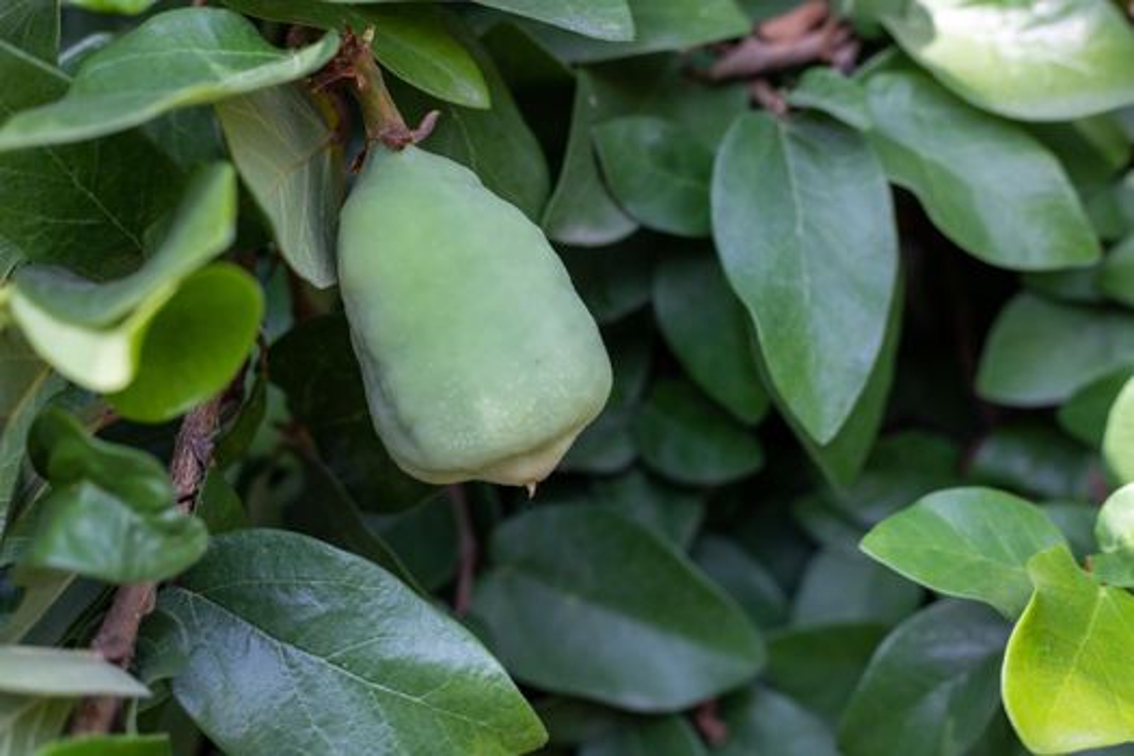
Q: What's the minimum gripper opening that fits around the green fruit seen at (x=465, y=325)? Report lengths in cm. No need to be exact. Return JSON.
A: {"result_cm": 4}
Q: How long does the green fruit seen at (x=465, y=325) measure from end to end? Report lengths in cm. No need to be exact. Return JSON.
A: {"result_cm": 6}
